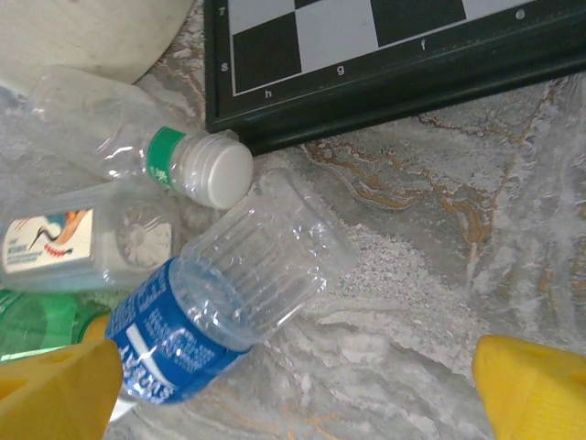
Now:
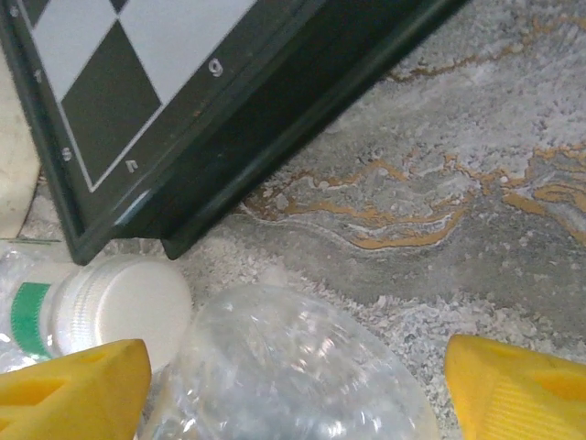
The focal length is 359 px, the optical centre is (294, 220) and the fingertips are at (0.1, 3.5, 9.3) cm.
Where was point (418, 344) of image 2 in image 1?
[367, 253]
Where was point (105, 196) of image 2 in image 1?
[242, 102]
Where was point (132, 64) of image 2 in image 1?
[292, 40]
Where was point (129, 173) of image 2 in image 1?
[264, 97]
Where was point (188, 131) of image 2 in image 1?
[312, 93]
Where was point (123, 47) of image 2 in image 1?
[291, 28]
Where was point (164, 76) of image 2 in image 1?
[309, 58]
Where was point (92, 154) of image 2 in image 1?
[243, 76]
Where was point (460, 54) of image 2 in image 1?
[455, 123]
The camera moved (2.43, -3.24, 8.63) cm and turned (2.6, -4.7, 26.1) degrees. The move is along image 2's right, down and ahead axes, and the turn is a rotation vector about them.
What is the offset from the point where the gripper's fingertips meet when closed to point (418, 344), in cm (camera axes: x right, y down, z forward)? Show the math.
Match in image 1: (367, 253)
Lens distortion: small
Corrected for the turn = (367, 253) rotated by (-2.6, 4.7, -26.1) degrees = (409, 227)
Disparity in y = 227 - 344 = -117 px
Pixels from centre = 227 - 220 = 7 px
Depth = (focal length * move down - pixels from centre * move ahead) / disparity = (359 * (-3.24) - 7 * 8.63) / (-117) = (-1163.16 - 60.41) / (-117) = -1223.57 / (-117) = 10.5 cm
Right of the camera = (x - centre x) * depth / focal length = (418 - 294) * 10.5 / 359 = 3.6 cm
Down from the camera = (y - centre y) * depth / focal length = (344 - 220) * 10.5 / 359 = 3.6 cm
From the fingertips = (right, down, depth) - fingertips = (3.6, 3.6, 10.5) - (0.1, 3.5, 9.3) = (3.5, 0.1, 1.2) cm
Is that point where the fingertips would close? maybe
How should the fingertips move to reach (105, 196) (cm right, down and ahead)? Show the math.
Match in image 1: (242, 102)
Lens distortion: small
Corrected for the turn = (242, 102) rotated by (-2.6, 4.7, -26.1) degrees = (230, 148)
Disparity in x = 230 - 105 = 125 px
Pixels from centre = 230 - 294 = -64 px
Depth = (focal length * move right - pixels from centre * move ahead) / disparity = (359 * 2.43 - (-64) * 8.63) / 125 = (872.37 - (-552.32)) / 125 = 1424.69 / 125 = 11.4 cm
Right of the camera = (x - centre x) * depth / focal length = (105 - 294) * 11.4 / 359 = -6.0 cm
Down from the camera = (y - centre y) * depth / focal length = (196 - 220) * 11.4 / 359 = -0.8 cm
From the fingertips = (right, down, depth) - fingertips = (-6.0, -0.8, 11.4) - (0.1, 3.5, 9.3) = (-6.1, -4.3, 2.1) cm
Is that point where the fingertips would close? no
